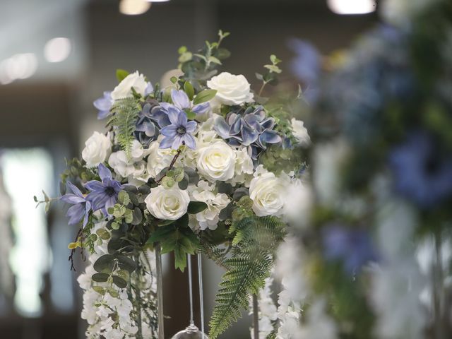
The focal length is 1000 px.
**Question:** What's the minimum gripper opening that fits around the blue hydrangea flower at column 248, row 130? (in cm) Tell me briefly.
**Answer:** Something like 13cm.

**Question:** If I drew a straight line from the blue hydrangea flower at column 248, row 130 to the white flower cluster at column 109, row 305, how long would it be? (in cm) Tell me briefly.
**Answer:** I'd say 44cm.

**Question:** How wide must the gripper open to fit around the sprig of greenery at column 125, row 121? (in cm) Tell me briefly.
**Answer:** Around 5cm across.

